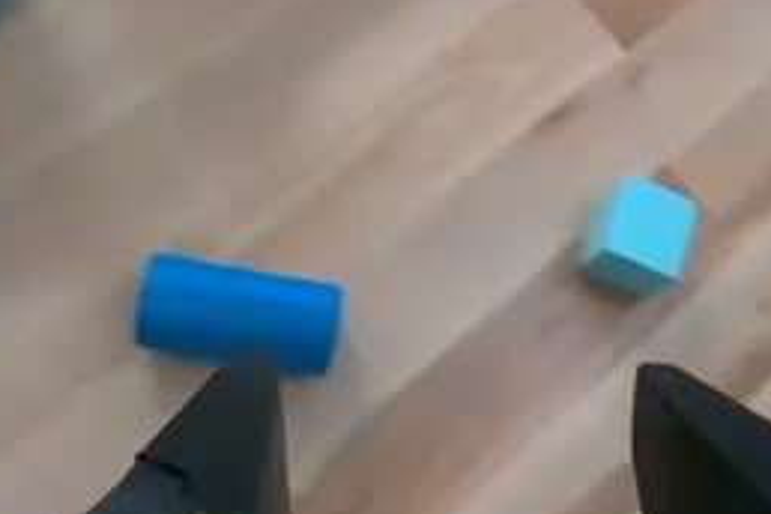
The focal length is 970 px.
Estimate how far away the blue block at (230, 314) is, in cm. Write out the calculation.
Actual span ≈ 6.1 cm
Edges: (139, 296), (338, 336)
Span in pixels = √((338 - 139)² + (336 - 296)²) = 203 px
Depth = focal length · actual span / span in pixels = 970 · 6.1 / 203 = 29.1 cm
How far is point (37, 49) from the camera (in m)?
0.332
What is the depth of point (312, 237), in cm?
33.8
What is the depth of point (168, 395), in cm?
31.5
